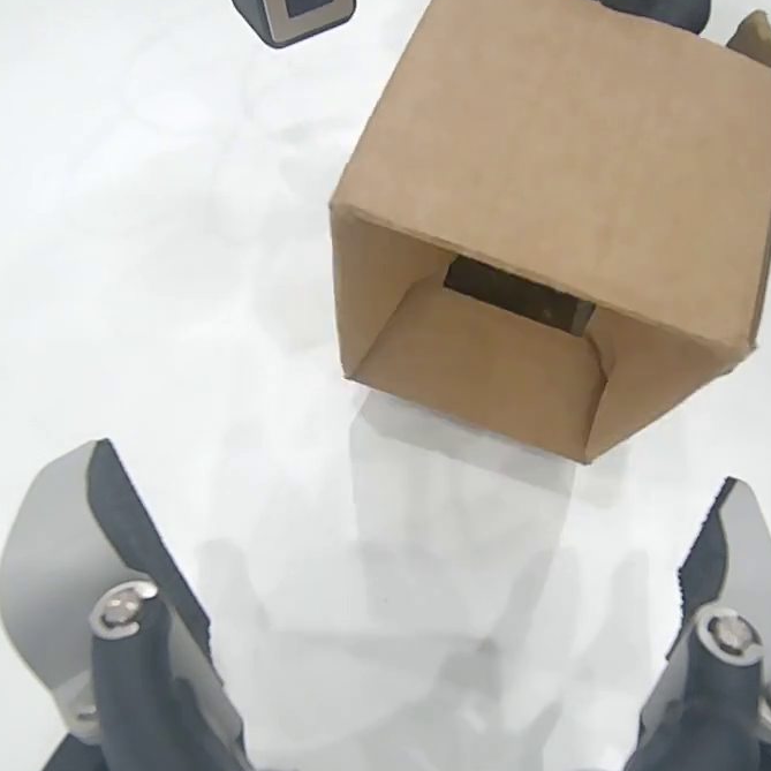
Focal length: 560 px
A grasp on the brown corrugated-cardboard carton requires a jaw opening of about 81 mm.
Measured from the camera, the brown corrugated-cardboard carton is 102 mm away.
